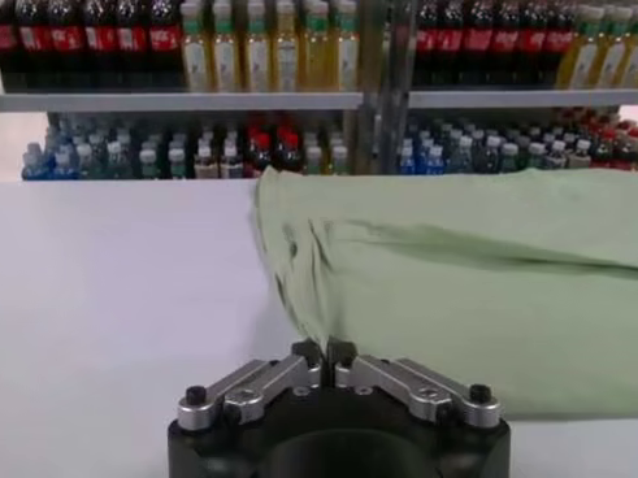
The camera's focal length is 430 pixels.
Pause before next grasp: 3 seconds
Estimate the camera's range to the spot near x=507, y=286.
about 11.6in
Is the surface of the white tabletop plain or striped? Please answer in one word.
Plain
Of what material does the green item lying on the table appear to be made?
Soft fabric
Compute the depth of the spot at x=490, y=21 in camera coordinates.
about 41.7in
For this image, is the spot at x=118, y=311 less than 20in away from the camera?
yes
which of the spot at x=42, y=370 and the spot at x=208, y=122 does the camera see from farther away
the spot at x=208, y=122
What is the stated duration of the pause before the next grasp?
The stated pause before the next grasp is 3 seconds.
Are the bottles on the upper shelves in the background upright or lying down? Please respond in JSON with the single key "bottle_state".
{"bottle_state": "upright"}
